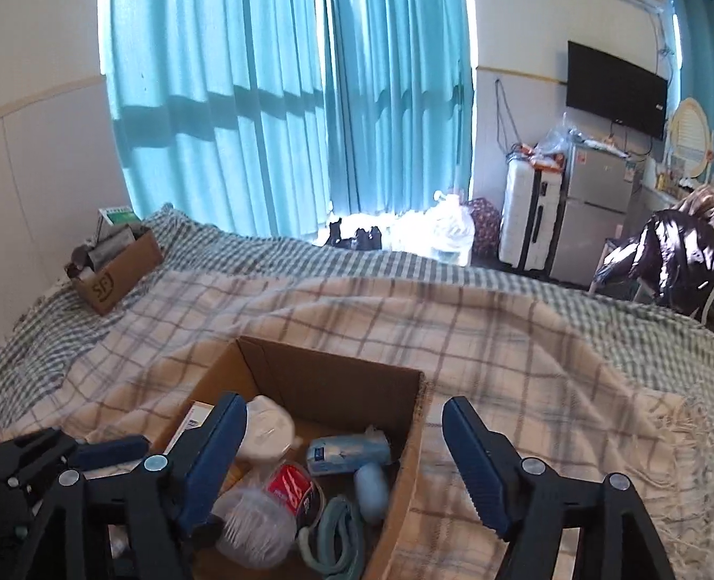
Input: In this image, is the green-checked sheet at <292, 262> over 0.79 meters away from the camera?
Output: No.
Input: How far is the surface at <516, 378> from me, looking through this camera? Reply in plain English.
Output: The surface at <516, 378> sits about 0.330 meters away.
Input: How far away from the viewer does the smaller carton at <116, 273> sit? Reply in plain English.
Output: The smaller carton at <116, 273> sits about 0.555 meters away.
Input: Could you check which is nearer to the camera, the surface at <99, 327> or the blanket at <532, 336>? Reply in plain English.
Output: The blanket at <532, 336>.
